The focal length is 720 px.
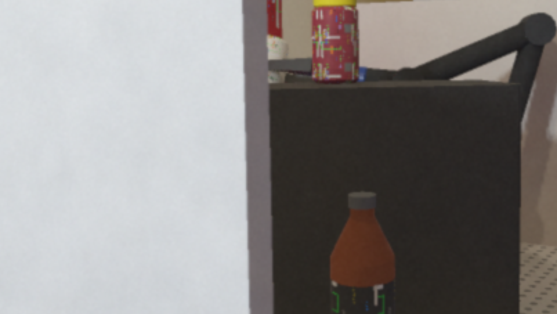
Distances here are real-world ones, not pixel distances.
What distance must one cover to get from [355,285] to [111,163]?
38.4 cm

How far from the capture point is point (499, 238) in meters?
0.921

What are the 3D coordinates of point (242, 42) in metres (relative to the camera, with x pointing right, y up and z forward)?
(-0.018, 0.058, 0.365)

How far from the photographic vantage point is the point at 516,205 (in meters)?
0.916

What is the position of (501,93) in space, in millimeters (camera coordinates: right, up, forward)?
(285, 81, 894)

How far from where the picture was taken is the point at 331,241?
2.964 feet

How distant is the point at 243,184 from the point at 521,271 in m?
0.944

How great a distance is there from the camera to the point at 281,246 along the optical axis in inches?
35.41

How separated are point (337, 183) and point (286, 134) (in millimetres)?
88

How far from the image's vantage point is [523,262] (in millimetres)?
1250

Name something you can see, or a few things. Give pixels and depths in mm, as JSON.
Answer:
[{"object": "bottle", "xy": [362, 310], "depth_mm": 753}, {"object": "jar", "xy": [335, 39], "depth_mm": 964}]

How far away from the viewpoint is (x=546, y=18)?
1171mm

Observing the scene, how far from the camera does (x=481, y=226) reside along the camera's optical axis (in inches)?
36.08

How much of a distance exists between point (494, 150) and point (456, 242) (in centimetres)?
12.9

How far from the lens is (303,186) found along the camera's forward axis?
0.891m
